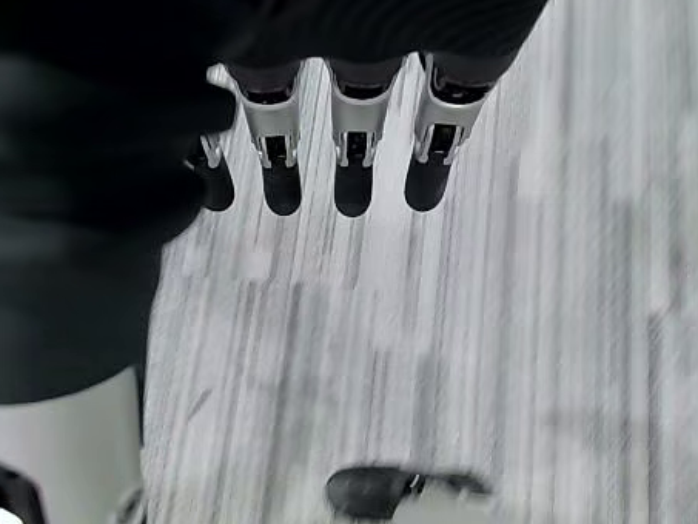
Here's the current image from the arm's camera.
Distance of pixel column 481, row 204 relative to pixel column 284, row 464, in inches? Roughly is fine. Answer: It comes to 17 in.
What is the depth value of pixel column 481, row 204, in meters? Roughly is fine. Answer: That's 0.66 m.
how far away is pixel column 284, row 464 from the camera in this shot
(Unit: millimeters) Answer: That's 584 mm.
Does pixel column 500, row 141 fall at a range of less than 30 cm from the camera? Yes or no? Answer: No
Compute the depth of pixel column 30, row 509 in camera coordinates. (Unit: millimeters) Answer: Approximately 64 mm.
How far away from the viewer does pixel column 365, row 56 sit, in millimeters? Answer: Estimated at 91 mm.
